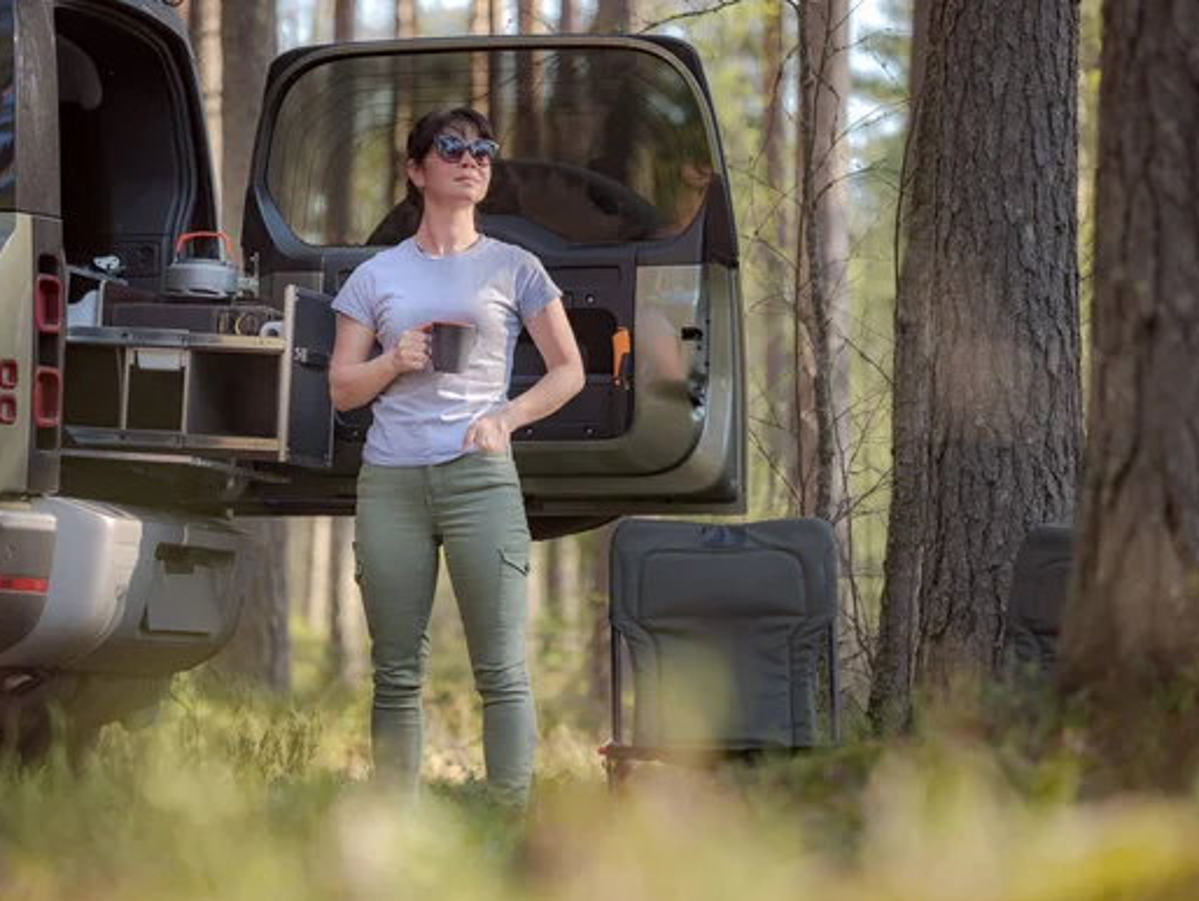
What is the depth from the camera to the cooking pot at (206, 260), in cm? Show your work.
Opposite edges: (165, 274), (239, 274)
True size parallel to the image plane ≈ 21.8 cm
Size in pixels = 239 - 165 = 74 px
Focal length ≈ 3700 px
Depth = focal length · true size / size in pixels = 3700 · 21.8 / 74 = 1090.0 cm
